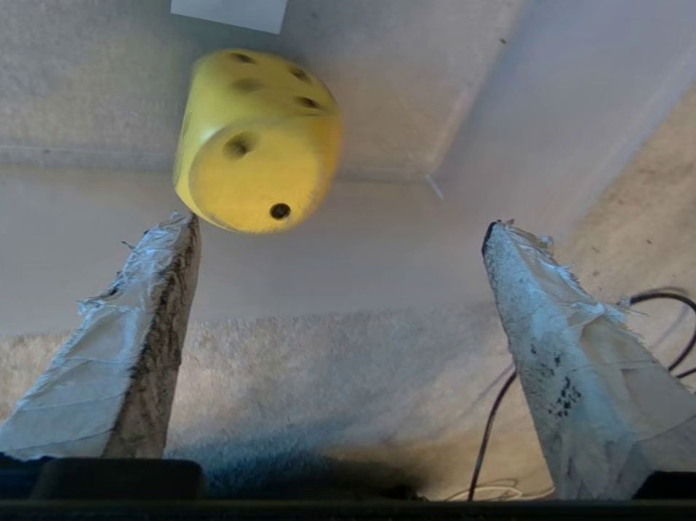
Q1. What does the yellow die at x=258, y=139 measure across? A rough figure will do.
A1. It's about 5 centimeters across.

